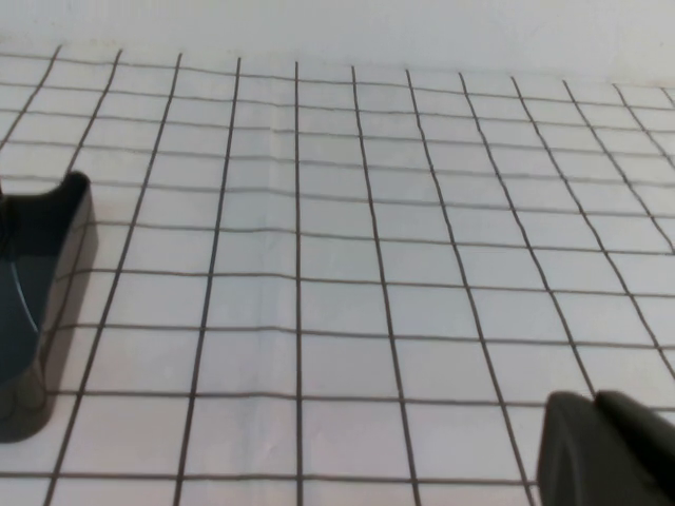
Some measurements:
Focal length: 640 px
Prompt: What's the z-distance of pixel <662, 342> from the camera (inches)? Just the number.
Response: 13.9

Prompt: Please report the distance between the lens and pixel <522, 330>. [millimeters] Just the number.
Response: 347

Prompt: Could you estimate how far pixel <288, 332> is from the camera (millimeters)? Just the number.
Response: 325

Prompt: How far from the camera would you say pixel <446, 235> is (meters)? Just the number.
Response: 0.399

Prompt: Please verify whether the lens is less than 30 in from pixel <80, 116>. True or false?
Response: true

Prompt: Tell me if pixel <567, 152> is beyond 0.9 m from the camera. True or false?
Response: false

